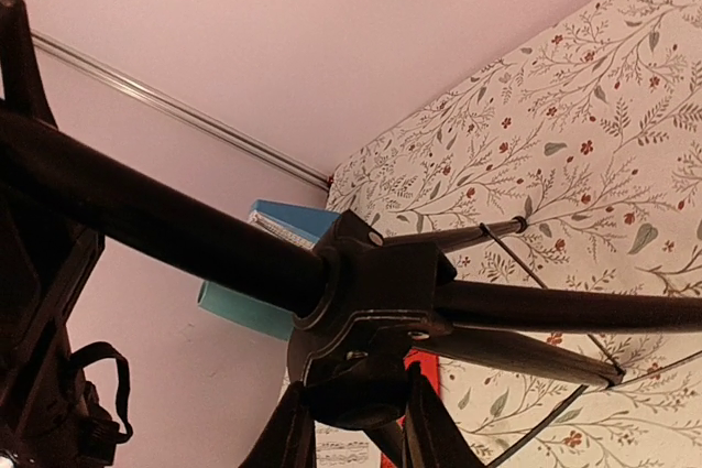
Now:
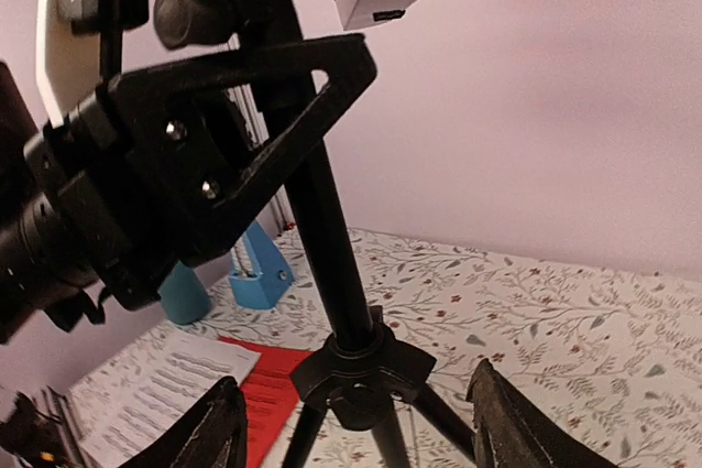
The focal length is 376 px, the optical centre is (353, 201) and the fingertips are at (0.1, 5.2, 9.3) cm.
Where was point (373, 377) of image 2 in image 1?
[359, 331]
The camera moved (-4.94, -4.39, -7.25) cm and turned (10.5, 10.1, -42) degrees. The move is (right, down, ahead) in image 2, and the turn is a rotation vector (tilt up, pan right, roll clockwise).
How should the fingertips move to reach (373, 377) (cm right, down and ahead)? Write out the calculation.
Same point in image 1: (359, 331)
Lens distortion: large, but it mostly cancels out here
Without the rotation = (359, 331) rotated by (-10.5, -10.1, 42) degrees = (170, 356)
Disparity in x = 170 - 373 = -203 px
Pixels from centre = 170 - 353 = -183 px
Depth = (focal length × move right - pixels from centre × move ahead) / disparity = (376 × (-4.94) - (-183) × (-7.25)) / (-203) = (-1857.44 - 1326.75) / (-203) = -3184.19 / (-203) = 15.7 cm
Right of the camera ≈ 0.9 cm
Down from the camera ≈ 7.9 cm
Offset = (right, down, depth) - fingertips = (0.9, 7.9, 15.7) - (0.1, 5.2, 9.3) = (0.8, 2.7, 6.4) cm
If I closed now, would that point be between the fingertips? no
